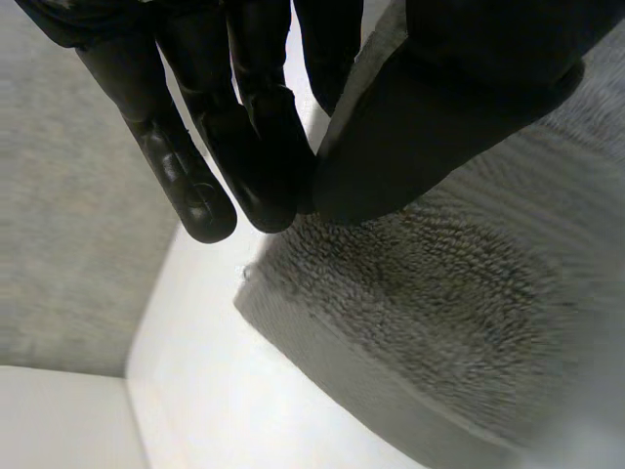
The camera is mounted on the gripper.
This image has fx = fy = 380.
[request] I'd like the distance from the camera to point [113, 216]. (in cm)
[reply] Maybe 60.7 centimeters.
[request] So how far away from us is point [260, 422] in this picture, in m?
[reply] Approximately 0.313 meters.
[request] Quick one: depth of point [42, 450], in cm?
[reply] Point [42, 450] sits about 43.1 centimeters away.
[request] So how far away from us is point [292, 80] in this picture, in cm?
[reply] Somewhere near 46.5 centimeters.
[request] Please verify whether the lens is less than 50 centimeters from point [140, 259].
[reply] No
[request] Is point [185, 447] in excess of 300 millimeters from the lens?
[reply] Yes
